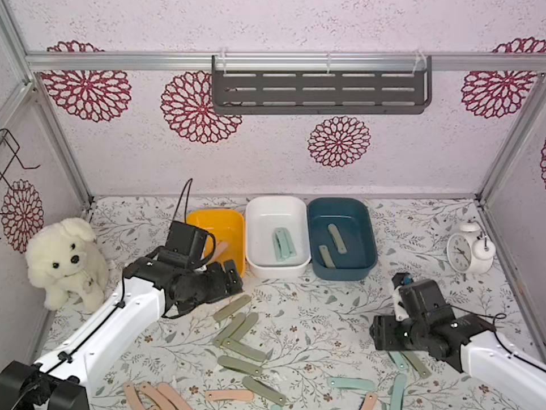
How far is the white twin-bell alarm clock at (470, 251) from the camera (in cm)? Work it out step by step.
True size: about 11.9 cm
Endpoints: (452, 233), (489, 269)
Size in pixels = sqrt((489 - 452)^2 + (269 - 233)^2) = 52 px
Focal length: about 420 px
Distance from the camera = focal length * true size / size in pixels = 420 * 11.9 / 52 = 96.1 cm
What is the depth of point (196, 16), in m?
0.886
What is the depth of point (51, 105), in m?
1.037
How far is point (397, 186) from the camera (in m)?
1.272
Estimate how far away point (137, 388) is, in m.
0.879
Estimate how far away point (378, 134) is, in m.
1.128
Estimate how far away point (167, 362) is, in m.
0.919
